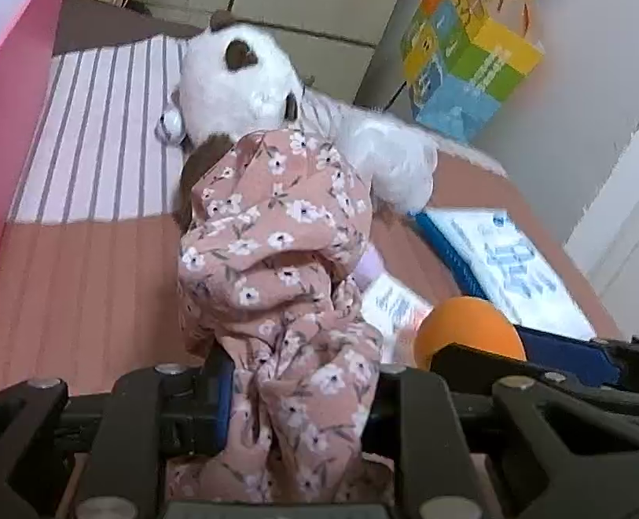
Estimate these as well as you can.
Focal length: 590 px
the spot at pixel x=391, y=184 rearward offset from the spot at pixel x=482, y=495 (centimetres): 27.0
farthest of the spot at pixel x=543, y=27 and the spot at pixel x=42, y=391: spot at pixel x=543, y=27
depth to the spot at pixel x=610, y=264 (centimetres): 80.5
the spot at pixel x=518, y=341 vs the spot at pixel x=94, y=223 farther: spot at pixel x=94, y=223
